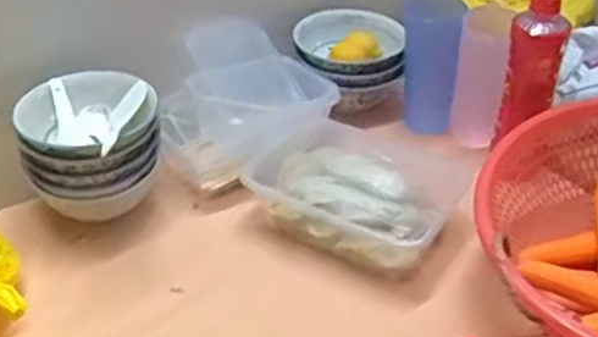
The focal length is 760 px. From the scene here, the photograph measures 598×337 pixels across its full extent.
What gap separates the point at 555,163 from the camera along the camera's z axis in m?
0.843

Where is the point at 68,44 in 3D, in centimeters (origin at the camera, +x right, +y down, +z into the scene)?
(-32.3, -17.4, 104.6)

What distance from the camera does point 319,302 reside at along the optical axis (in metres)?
0.742

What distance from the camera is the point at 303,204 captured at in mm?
795

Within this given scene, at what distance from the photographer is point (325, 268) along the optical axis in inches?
30.95

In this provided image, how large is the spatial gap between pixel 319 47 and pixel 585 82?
0.341m

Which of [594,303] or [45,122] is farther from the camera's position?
[45,122]

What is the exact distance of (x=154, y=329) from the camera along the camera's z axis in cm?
73.8

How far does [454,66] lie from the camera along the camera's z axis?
36.07 inches

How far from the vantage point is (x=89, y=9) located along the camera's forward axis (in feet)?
3.334

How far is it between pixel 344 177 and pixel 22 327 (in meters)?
0.365

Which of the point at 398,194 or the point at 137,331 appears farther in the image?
the point at 398,194

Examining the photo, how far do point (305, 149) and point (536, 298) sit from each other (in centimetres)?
32.3

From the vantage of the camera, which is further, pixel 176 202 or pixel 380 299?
pixel 176 202

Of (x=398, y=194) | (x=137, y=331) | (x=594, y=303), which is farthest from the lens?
(x=398, y=194)

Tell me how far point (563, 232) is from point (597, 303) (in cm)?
19.7

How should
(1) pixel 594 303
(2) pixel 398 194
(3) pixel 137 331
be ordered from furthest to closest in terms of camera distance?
(2) pixel 398 194 → (3) pixel 137 331 → (1) pixel 594 303

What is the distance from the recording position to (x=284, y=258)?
2.597ft

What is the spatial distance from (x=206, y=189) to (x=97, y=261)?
152mm

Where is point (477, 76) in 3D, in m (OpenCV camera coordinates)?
(0.214, -0.111, 0.915)

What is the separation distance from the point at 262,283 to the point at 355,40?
40.0 cm

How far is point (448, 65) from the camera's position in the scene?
92.2 cm

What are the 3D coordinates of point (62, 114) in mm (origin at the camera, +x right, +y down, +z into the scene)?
(-260, -60, 823)
